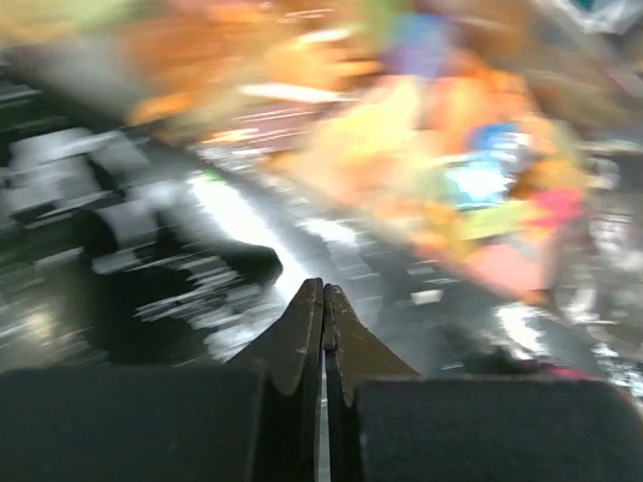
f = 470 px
Relative to the camera, is point column 70, row 64 nearer than point column 301, row 196?
A: No B: Yes
Answer: B: Yes
Calculate the distance from point column 381, row 215 to point column 447, row 122.
A: 4 centimeters B: 7 centimeters
Answer: A: 4 centimeters
how far away is point column 394, row 339 from the camera in this shot
A: 9 centimeters B: 20 centimeters
Answer: B: 20 centimeters
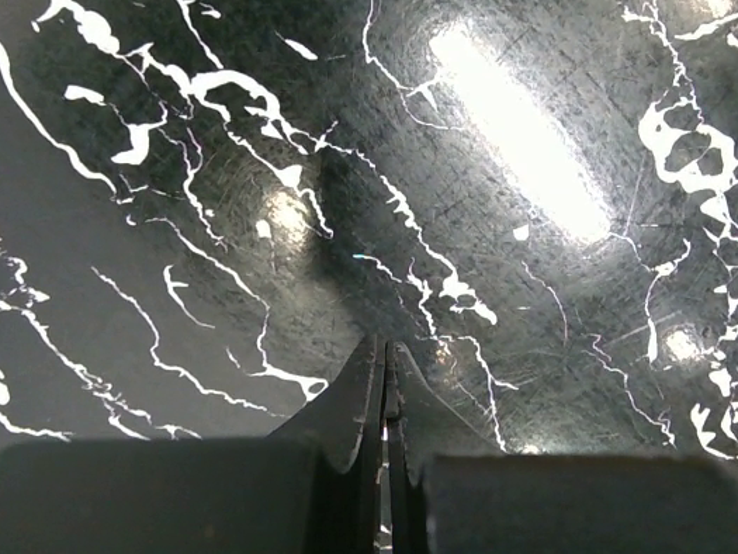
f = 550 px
Calculate the distance from point column 315, row 34 to point column 173, row 355.
A: 12 centimeters B: 27 centimeters
Answer: A: 12 centimeters
how far away is point column 525, row 51 from the camera in this shot
A: 17 centimeters B: 34 centimeters
Answer: A: 17 centimeters
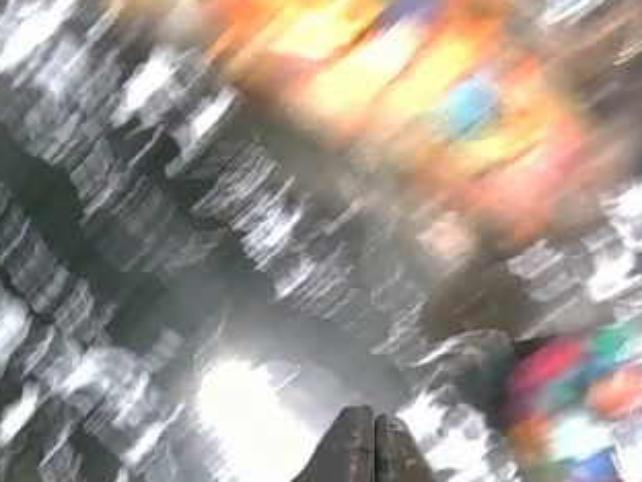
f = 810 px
Calculate the distance from point column 254, row 450 to point column 424, row 435.
A: 2 centimeters B: 4 centimeters C: 1 centimeter D: 8 centimeters
Answer: D: 8 centimeters
how far away is point column 439, row 402 from the camera in this shot
A: 63 centimeters B: 37 centimeters
Answer: B: 37 centimeters
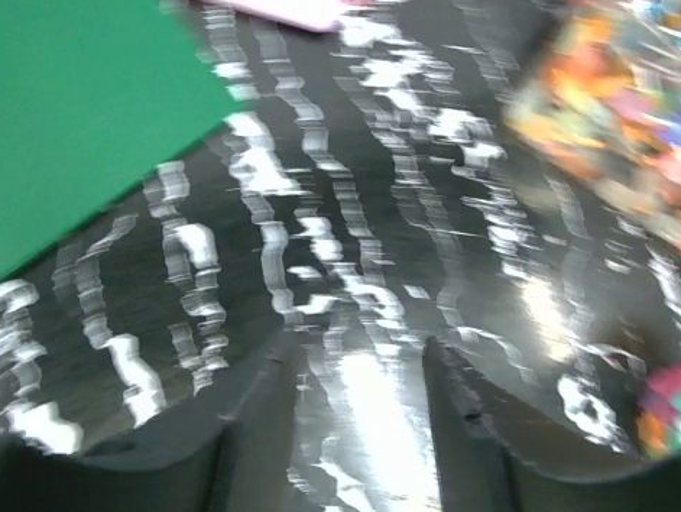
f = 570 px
Calculate the distance from point column 360, row 156 to point column 622, row 272.
A: 78 centimeters B: 31 centimeters C: 49 centimeters D: 19 centimeters
Answer: D: 19 centimeters
how far away is point column 321, row 177 from the camera in this shot
A: 107 centimeters B: 61 centimeters C: 20 centimeters D: 35 centimeters
Answer: D: 35 centimeters
